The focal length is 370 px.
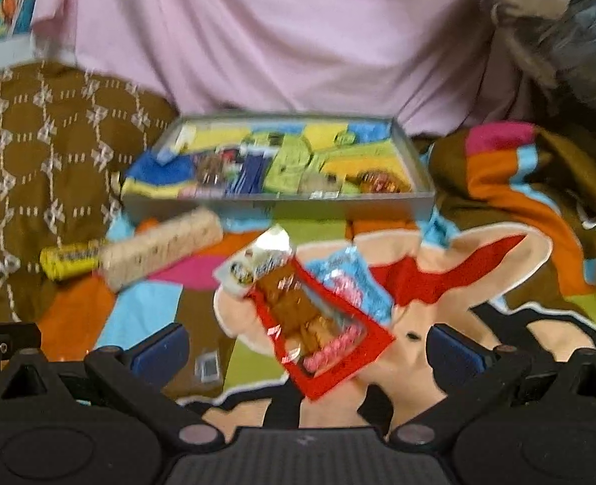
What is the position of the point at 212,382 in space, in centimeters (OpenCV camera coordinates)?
(-6.6, 10.7, 26.5)

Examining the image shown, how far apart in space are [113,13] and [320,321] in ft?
2.072

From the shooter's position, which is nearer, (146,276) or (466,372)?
(466,372)

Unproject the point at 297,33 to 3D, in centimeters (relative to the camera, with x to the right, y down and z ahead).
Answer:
(-0.2, -33.8, 53.4)

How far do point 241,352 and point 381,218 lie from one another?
20.6 cm

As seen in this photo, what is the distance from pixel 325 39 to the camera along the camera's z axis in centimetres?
53.5

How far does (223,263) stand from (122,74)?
44.9 centimetres

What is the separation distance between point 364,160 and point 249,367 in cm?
34.2

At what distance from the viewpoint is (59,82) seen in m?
0.447

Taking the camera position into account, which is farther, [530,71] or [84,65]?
[84,65]

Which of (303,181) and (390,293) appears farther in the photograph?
(303,181)

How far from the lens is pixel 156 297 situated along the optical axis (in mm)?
320

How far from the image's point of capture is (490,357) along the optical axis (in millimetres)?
85

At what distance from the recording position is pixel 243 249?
360 mm

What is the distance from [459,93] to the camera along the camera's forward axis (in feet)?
1.833

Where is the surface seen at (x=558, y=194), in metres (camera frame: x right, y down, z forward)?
(0.321, -0.058, 0.374)

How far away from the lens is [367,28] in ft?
1.758

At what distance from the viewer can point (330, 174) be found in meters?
0.425

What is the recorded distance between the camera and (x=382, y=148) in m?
0.542

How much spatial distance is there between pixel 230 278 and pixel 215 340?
0.064 meters

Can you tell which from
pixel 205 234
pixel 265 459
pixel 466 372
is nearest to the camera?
pixel 265 459

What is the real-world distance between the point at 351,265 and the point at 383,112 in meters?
0.338

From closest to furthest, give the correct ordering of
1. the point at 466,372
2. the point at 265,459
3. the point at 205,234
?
1. the point at 265,459
2. the point at 466,372
3. the point at 205,234
